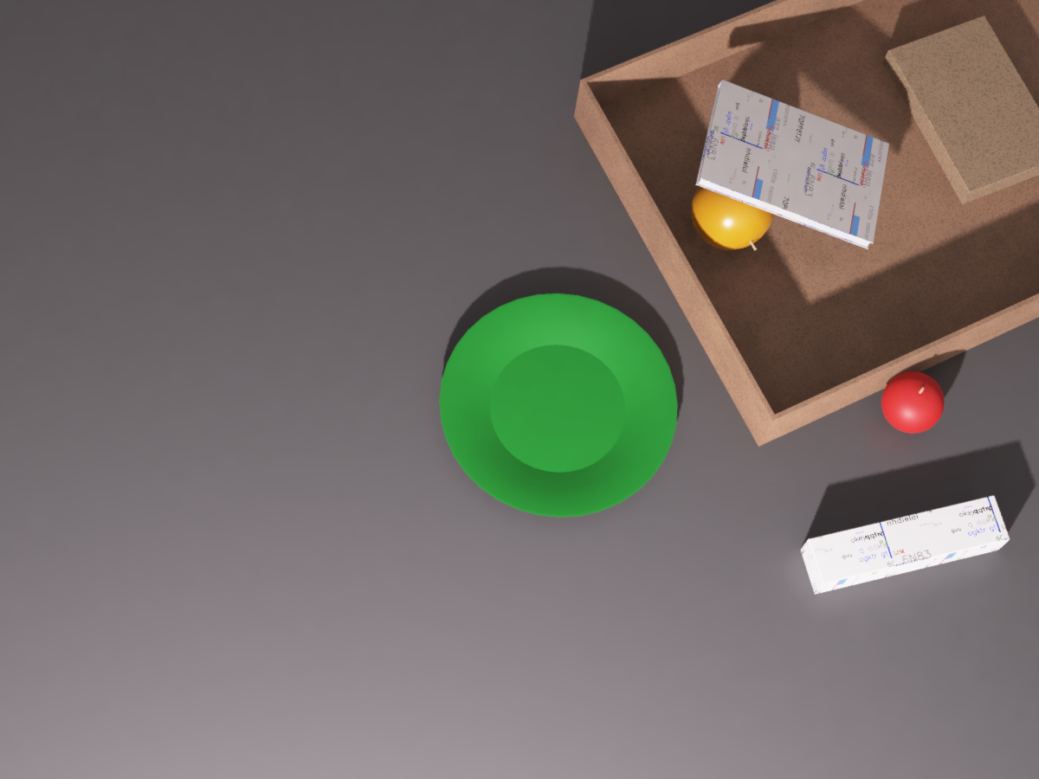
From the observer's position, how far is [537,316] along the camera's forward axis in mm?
1834

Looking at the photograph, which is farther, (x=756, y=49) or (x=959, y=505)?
(x=756, y=49)

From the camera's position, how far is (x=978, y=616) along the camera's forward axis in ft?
5.791

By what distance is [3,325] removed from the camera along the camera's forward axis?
181.3 centimetres

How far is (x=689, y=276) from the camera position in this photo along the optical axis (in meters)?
1.796

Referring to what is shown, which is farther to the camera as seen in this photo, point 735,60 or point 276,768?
point 735,60

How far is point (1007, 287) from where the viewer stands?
188.6cm

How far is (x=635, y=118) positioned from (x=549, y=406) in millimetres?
334

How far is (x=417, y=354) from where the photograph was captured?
182.7 centimetres

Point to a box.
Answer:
[904,544]

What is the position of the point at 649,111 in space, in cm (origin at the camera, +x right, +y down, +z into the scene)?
(13.6, -29.0, 193.5)

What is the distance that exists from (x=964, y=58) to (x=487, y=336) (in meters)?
0.592

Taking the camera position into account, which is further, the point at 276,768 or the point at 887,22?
the point at 887,22

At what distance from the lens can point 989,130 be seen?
1919 mm

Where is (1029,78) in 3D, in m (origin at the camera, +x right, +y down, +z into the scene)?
(0.541, -0.331, 1.975)

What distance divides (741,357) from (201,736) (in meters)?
0.611

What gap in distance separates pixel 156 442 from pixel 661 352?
1.628ft

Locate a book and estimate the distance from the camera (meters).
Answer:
(793, 164), 1.831 meters

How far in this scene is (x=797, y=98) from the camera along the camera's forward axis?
6.399 feet
